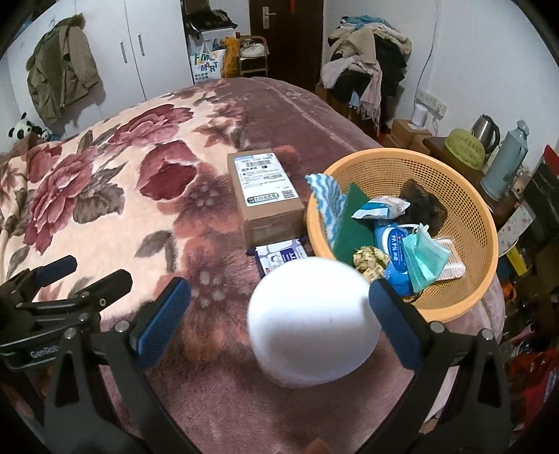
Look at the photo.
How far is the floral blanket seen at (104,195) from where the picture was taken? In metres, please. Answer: It's 0.428 m away.
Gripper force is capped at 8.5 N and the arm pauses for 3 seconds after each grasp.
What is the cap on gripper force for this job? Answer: 8.5 N
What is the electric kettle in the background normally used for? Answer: Boiling water
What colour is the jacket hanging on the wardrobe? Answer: The jacket is olive green.
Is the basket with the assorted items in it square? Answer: No, the basket is round.
